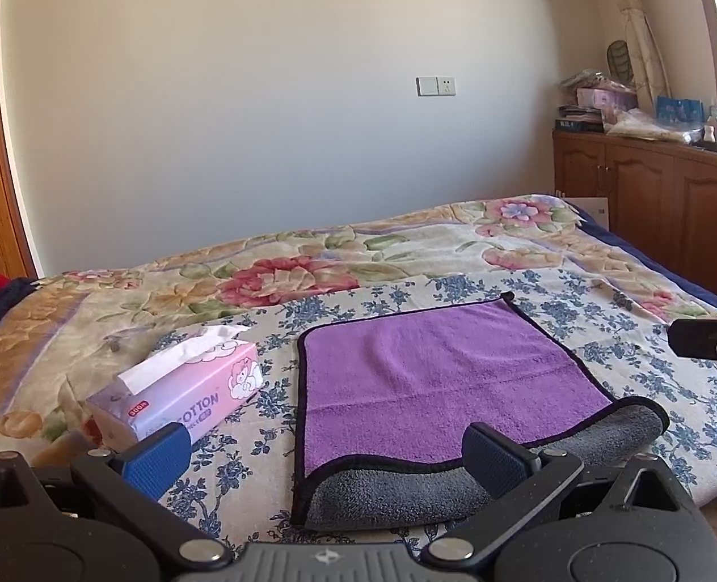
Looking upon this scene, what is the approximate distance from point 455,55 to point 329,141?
2.167ft

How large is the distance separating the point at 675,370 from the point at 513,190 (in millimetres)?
1581

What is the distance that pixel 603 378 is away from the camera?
1.173ft

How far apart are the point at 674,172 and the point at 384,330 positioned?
1229mm

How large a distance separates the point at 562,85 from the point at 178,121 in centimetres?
166.3

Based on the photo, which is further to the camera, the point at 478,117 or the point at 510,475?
the point at 478,117

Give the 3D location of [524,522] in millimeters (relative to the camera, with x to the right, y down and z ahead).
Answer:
(32, 42, 65)

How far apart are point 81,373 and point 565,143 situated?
1.91 meters

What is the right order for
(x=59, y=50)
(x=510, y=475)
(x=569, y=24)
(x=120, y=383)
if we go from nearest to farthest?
1. (x=510, y=475)
2. (x=120, y=383)
3. (x=59, y=50)
4. (x=569, y=24)

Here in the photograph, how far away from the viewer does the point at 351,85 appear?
1.53m

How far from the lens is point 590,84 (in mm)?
1448

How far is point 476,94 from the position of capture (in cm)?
161.6

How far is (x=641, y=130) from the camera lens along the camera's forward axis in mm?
1166

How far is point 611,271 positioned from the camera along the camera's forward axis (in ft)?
2.18

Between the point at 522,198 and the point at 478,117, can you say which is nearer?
the point at 522,198

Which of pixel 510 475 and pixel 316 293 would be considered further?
pixel 316 293

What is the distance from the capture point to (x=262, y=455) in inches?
12.21

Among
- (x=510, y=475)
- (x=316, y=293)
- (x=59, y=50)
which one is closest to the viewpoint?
(x=510, y=475)

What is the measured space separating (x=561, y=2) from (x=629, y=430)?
2.08 metres

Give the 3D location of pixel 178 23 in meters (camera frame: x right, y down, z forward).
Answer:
(-0.675, -1.078, 1.310)

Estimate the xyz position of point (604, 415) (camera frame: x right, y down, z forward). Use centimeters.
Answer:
(19.6, 9.2, 28.2)

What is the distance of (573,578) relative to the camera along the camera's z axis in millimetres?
47

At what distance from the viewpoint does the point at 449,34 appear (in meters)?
1.50
